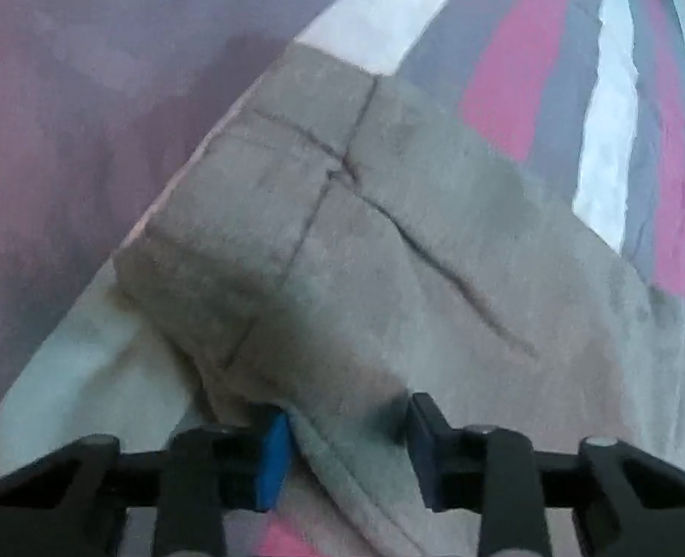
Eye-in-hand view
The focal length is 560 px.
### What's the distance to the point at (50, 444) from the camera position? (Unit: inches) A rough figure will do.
about 6in

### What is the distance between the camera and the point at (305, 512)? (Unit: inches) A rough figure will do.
about 7in

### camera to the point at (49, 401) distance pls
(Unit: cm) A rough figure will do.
about 15cm

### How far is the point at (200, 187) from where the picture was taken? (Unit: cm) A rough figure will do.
about 17cm

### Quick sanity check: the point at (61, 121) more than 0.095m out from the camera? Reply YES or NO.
YES

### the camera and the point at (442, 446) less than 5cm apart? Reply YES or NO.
NO

